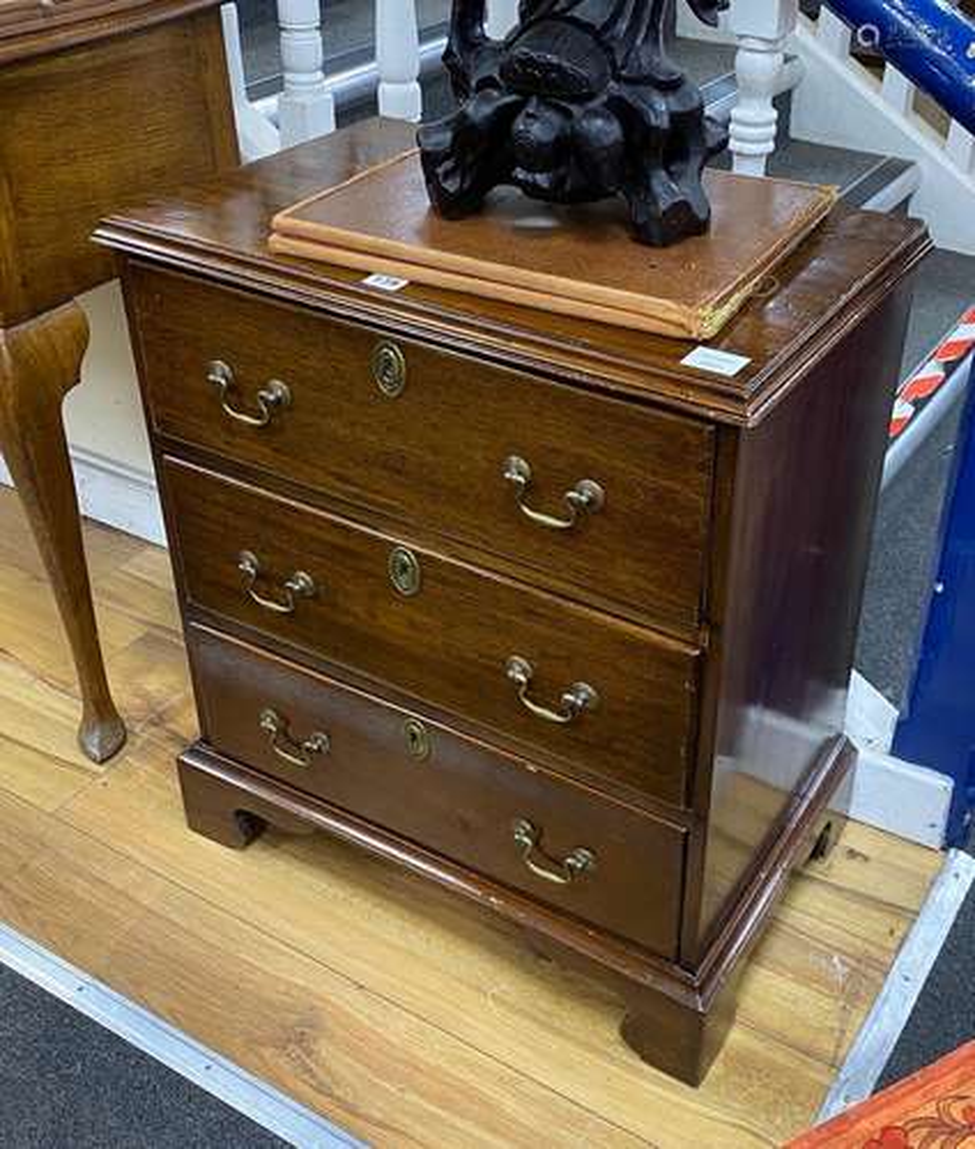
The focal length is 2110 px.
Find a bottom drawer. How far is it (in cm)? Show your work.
Pixel: (444, 789)
Edges: (196, 674), (679, 904)
Span in pixels = √((679 - 196)² + (904 - 674)²) = 535 px
Real span ≈ 49.0 cm
Depth = focal length × real span / span in pixels = 2110 × 49.0 / 535 = 193.3 cm
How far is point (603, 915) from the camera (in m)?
1.883
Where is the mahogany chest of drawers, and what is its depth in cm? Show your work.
Pixel: (523, 577)
Edges: (129, 212), (812, 846)
Span in pixels = √((812 - 129)² + (846 - 212)²) = 932 px
Real span ≈ 79.3 cm
Depth = focal length × real span / span in pixels = 2110 × 79.3 / 932 = 179.5 cm
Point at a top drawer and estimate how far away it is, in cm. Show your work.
Pixel: (435, 442)
Edges: (141, 332), (702, 538)
Span in pixels = √((702 - 141)² + (538 - 332)²) = 598 px
Real span ≈ 48.4 cm
Depth = focal length × real span / span in pixels = 2110 × 48.4 / 598 = 170.8 cm
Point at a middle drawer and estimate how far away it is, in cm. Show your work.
Pixel: (440, 630)
Edges: (173, 515), (688, 736)
Span in pixels = √((688 - 173)² + (736 - 515)²) = 560 px
Real span ≈ 48.2 cm
Depth = focal length × real span / span in pixels = 2110 × 48.2 / 560 = 181.6 cm
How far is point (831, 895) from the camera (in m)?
2.114
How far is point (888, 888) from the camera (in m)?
2.120
